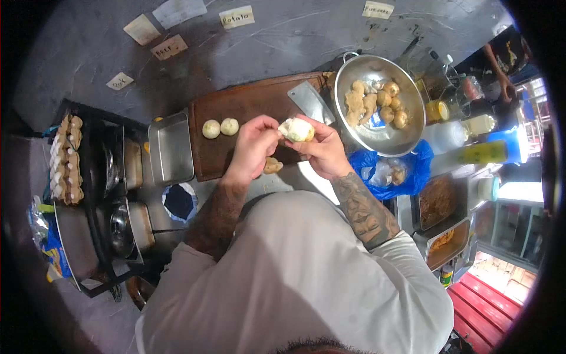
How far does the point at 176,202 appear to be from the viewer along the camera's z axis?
605 millimetres

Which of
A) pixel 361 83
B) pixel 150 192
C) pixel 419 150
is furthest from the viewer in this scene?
pixel 150 192

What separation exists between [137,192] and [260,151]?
2.327ft

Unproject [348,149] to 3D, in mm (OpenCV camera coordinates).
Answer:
(226, -68, 588)

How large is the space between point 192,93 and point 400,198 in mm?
897

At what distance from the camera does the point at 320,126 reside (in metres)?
0.331

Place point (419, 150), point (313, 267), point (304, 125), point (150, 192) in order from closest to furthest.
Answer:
point (313, 267) → point (304, 125) → point (419, 150) → point (150, 192)

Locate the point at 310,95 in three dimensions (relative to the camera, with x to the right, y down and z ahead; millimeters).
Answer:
(95, -248, 565)

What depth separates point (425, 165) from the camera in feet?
1.488

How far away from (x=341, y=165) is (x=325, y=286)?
0.713 feet

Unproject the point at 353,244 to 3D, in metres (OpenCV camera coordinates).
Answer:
(0.130, 0.137, 0.291)

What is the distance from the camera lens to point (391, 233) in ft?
1.068

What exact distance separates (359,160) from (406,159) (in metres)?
0.240

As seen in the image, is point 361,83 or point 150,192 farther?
point 150,192

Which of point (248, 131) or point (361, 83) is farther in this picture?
point (361, 83)

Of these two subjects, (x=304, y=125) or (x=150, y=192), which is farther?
(x=150, y=192)

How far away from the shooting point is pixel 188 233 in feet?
1.038

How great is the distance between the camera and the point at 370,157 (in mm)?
465

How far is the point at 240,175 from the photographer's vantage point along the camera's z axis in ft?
1.038

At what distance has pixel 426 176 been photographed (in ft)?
1.540

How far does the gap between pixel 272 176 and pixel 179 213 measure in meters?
0.389

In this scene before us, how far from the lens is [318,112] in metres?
0.557

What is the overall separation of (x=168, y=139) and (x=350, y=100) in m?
0.675
